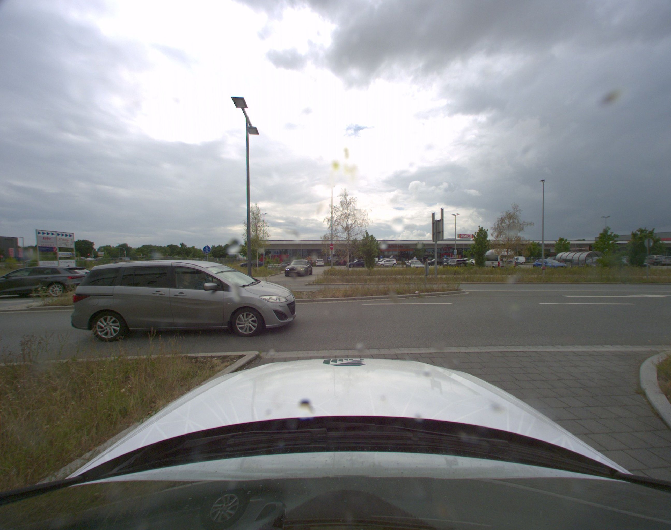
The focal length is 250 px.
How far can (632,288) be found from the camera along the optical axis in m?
12.4

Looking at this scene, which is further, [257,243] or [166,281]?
[257,243]

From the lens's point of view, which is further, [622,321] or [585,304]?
[585,304]

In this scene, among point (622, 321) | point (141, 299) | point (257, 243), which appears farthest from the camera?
point (257, 243)

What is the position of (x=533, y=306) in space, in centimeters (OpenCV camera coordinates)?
(614, 133, 796)

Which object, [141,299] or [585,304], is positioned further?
[585,304]

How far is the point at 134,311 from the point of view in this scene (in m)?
5.10

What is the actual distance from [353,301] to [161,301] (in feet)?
18.7

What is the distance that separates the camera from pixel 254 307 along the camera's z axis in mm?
5283

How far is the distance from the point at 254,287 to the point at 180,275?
204 centimetres

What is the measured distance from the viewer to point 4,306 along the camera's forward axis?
8.67 meters

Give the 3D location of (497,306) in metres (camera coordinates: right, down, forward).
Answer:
(4.89, 1.33, 7.82)

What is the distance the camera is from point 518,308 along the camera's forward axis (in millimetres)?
7707

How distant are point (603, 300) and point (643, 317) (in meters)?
2.83

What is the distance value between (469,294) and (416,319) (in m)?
5.23

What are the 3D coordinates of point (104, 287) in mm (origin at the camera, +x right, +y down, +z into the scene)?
(-4765, 485, 5079)

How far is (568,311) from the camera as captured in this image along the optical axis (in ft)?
23.7

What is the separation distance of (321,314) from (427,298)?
4.50 metres

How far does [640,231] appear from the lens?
2731 cm

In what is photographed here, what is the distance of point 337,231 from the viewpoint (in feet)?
81.6

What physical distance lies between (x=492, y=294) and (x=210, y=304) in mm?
10398

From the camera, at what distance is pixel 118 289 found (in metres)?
5.10

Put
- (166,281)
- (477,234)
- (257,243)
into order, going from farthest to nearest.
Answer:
1. (477,234)
2. (257,243)
3. (166,281)
